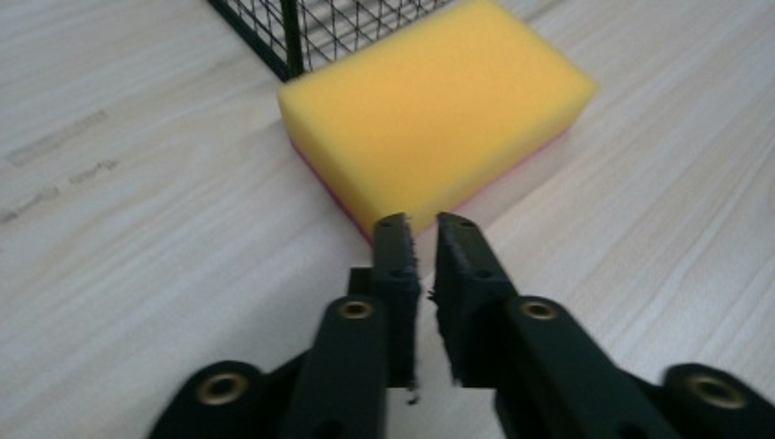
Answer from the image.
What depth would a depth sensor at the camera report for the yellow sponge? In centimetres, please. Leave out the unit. 14.6
